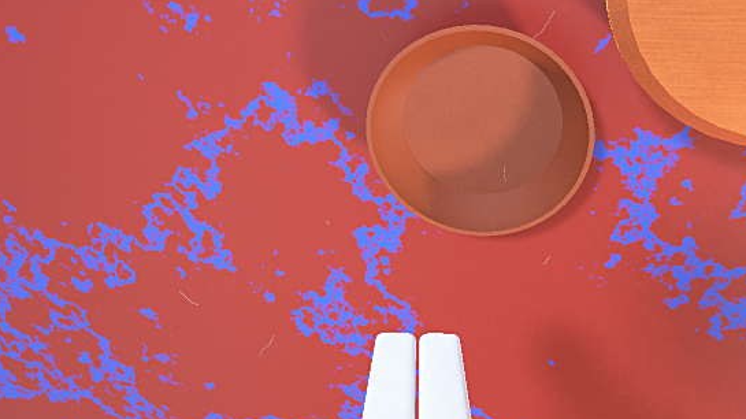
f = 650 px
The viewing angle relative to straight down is 35 deg.
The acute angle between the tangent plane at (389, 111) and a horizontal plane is 56 deg.
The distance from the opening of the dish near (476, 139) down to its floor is 0.4 inches.
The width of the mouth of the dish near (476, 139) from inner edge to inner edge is 2.4 inches.
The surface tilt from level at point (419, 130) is 0 deg.
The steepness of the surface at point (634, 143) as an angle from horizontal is 0 deg.
